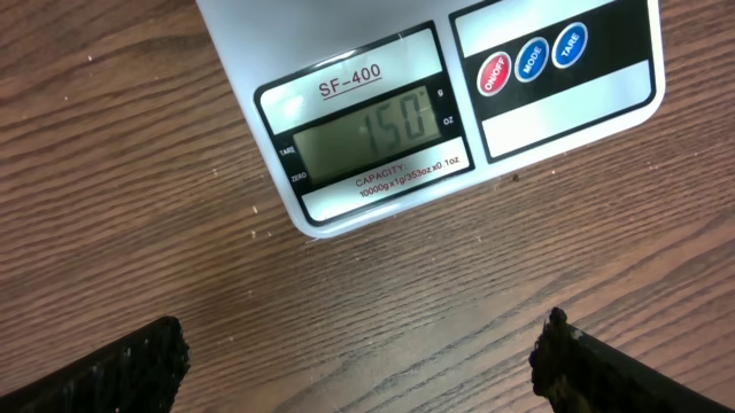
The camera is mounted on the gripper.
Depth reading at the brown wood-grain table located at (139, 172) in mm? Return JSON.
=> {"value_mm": 156}
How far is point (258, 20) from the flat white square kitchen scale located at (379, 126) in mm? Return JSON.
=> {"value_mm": 55}
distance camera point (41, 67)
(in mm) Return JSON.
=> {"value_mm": 147}
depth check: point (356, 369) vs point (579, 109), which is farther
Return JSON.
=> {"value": "point (356, 369)"}
